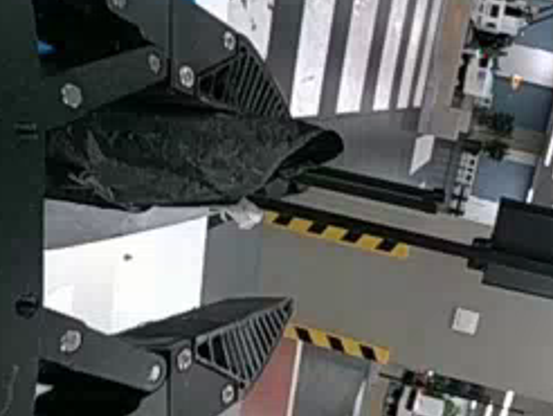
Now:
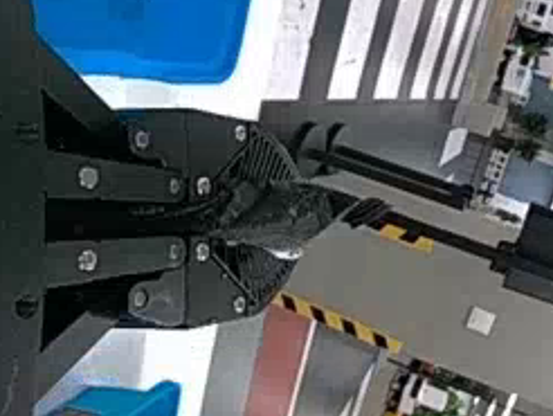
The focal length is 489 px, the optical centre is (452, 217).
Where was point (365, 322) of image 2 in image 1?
[350, 337]
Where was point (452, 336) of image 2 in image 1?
[439, 339]
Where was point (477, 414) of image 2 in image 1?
out of view
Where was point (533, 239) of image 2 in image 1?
[507, 232]
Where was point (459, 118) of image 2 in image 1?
[424, 125]
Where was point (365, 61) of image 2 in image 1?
[323, 77]
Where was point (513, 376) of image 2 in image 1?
[505, 371]
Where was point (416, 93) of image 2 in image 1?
[379, 104]
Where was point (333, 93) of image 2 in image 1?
[295, 111]
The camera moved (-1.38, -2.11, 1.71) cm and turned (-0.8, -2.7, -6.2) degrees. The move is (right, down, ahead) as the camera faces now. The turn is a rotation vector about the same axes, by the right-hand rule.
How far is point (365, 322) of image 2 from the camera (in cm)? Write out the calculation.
In image 1: (350, 337)
Lens distortion: small
Corrected for the turn = (350, 337) rotated by (0.8, 2.7, 6.2) degrees = (362, 318)
Parallax in y = 318 − 322 = -4 px, too small to triangulate
Estimated depth ≈ 252.8 cm
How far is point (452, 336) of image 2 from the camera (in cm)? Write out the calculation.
In image 1: (439, 339)
Lens distortion: small
Corrected for the turn = (439, 339) rotated by (0.8, 2.7, 6.2) degrees = (449, 331)
Parallax in y = 331 − 336 = -5 px, too small to triangulate
Estimated depth ≈ 246.7 cm
